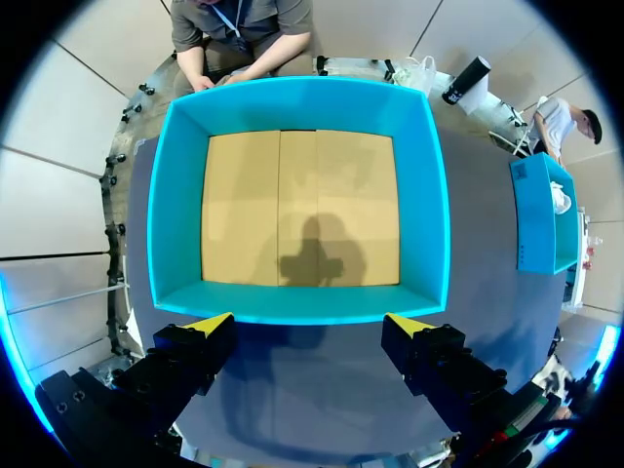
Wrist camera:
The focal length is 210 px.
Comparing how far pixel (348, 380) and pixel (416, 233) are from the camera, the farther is pixel (348, 380).
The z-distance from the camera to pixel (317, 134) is 340mm.
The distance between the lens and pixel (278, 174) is 341mm.
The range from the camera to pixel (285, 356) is 344mm.
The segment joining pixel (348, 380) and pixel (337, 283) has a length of 218mm.
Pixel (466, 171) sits 346mm from the camera.
